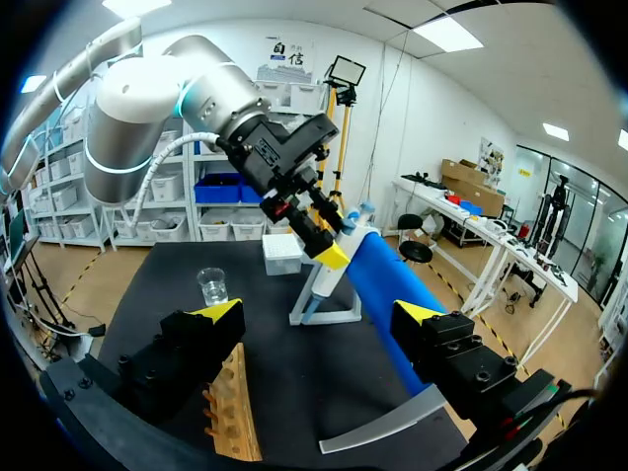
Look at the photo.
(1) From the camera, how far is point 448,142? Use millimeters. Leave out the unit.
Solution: 2564
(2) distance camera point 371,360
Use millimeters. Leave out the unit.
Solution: 354
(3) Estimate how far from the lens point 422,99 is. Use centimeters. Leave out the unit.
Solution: 216.4
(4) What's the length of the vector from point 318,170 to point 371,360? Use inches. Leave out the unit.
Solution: 62.3
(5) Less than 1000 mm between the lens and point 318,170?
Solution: Nope
